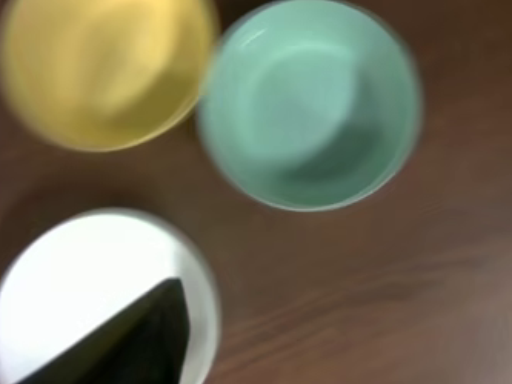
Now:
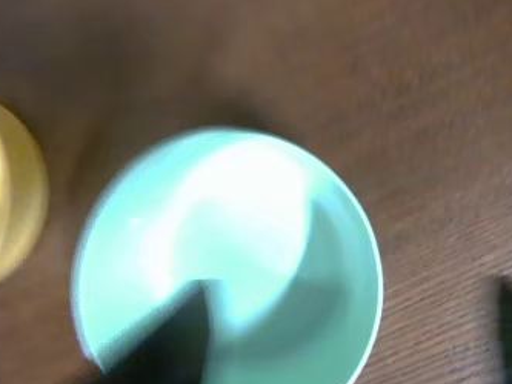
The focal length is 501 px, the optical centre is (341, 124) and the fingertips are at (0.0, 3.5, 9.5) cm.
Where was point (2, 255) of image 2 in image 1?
[191, 103]
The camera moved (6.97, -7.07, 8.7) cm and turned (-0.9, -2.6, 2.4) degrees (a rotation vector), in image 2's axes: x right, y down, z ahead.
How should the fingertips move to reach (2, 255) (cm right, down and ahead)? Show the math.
In image 1: (191, 103)
Lens distortion: small
With the camera's turn undone = (191, 103) rotated by (0.9, 2.6, -2.4) degrees = (214, 101)
Shift in x = 214 − 2 = 212 px
Pixels from centre = 214 − 341 = -127 px
Depth = (focal length × move right − pixels from centre × move ahead) / shift = (501 × 6.97 − (-127) × 8.7) / 212 = (3491.97 − (-1104.9)) / 212 = 4596.87 / 212 = 21.7 cm
Right of the camera ≈ -14.9 cm
Down from the camera ≈ 5.8 cm
Offset = (right, down, depth) − fingertips = (-14.9, 5.8, 21.7) − (0.0, 3.5, 9.5) = (-14.9, 2.3, 12.2) cm
Is that point where the fingertips would close? no
